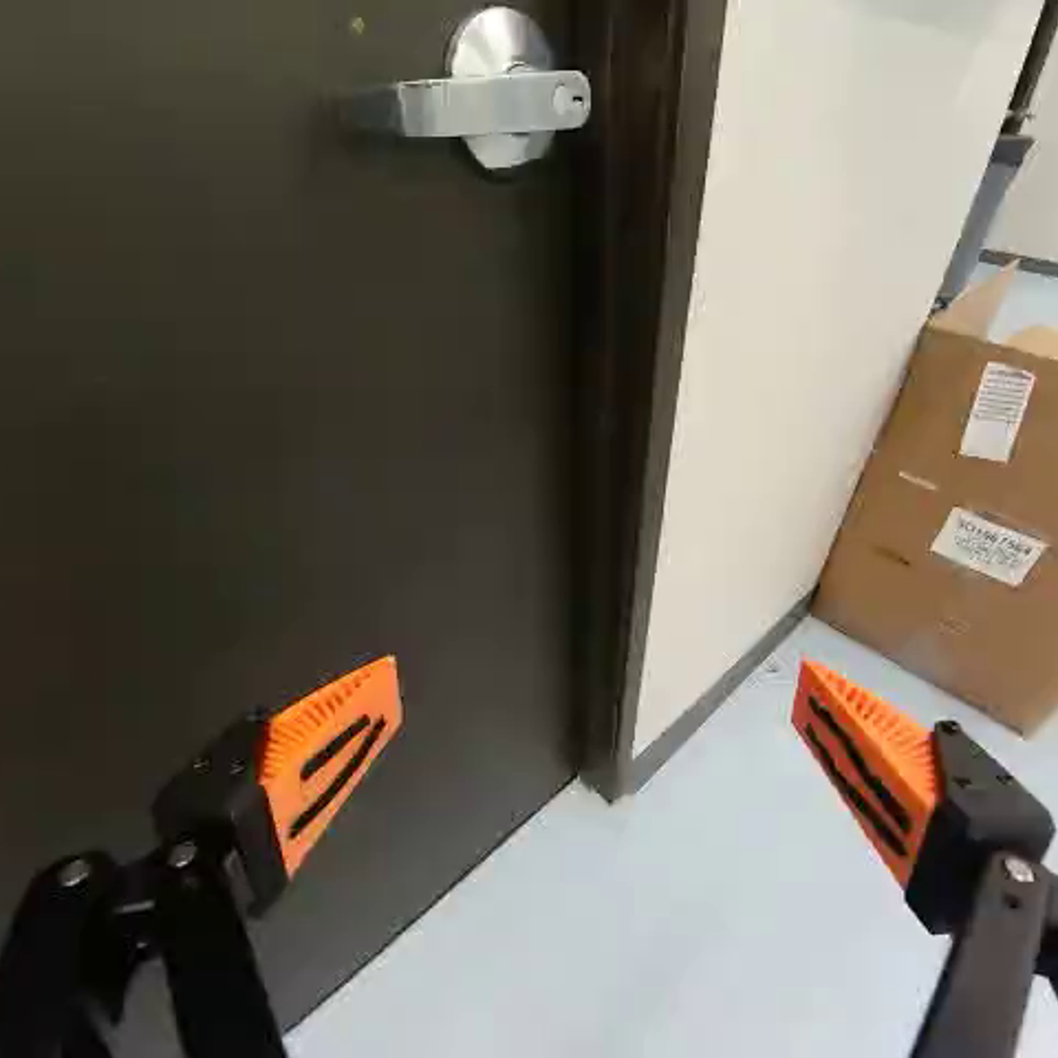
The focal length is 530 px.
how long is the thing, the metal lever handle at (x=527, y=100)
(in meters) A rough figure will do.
0.14 meters
